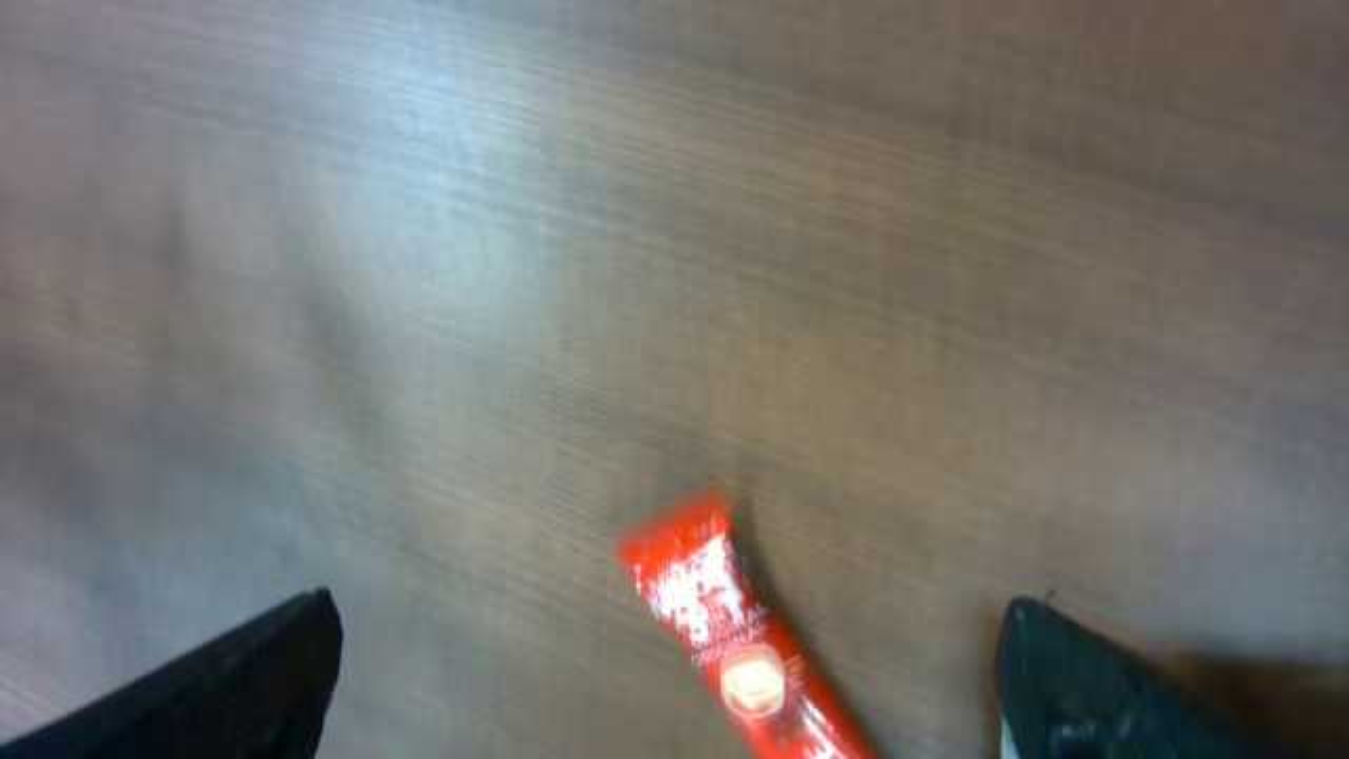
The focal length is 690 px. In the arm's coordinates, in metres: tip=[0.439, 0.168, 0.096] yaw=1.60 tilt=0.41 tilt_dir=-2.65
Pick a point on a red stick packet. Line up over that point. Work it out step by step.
Red stick packet: pixel (677, 555)
Where the gripper would land: (740, 474)
Error right in the picture ≈ -0.017 m
Error up in the picture ≈ -0.023 m
Picture right, in the arm's axes = (cos(yaw), sin(yaw)) = (cos(1.60), sin(1.60)) = (-0.029, 1.000)
Picture up, in the arm's axes = (-sin(yaw), cos(yaw)) = (-1.000, -0.029)
Move = error right · picture right + error up · picture up = -0.017 · (-0.029, 1.000) + (-0.023) · (-1.000, -0.029) = (0.023, -0.016) m
Goal = tip + move = (0.439, 0.168) + (0.023, -0.016) = (0.462, 0.152) m
Length of the move = √(0.023² + (-0.016)²) = 0.028 m
Already lined up (within 0.02 m)? 0.028 ≥ 0.02, so no
